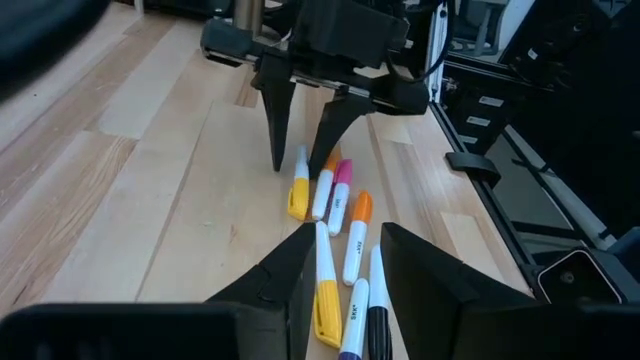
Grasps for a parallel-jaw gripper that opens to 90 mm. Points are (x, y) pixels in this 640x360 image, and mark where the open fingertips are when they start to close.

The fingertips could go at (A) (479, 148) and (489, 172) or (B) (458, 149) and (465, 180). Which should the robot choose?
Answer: B

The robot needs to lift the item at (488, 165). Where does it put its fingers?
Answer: [[460, 146], [484, 189]]

